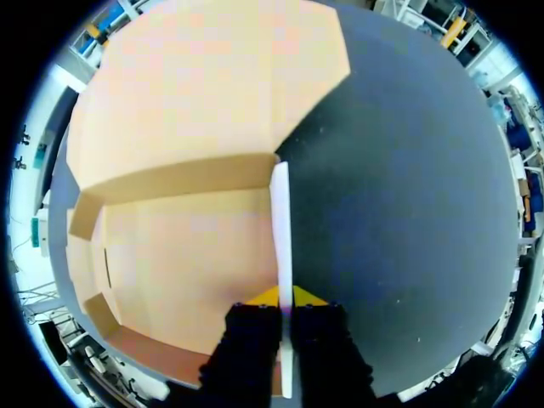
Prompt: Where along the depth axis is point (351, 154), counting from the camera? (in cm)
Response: I'd estimate 11.6cm.

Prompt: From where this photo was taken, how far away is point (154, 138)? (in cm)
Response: 12.0cm, roughly.

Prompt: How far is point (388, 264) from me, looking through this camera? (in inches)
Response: It's 4.3in away.

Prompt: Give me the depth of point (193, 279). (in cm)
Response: 11.1cm.

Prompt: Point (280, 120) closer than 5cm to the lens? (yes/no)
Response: No

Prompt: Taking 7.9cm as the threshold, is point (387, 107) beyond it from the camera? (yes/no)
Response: Yes

